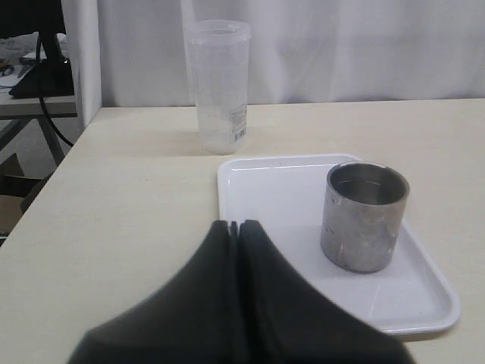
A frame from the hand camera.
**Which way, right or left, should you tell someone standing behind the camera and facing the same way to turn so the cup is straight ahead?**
right

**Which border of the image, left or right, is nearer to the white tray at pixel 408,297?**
right

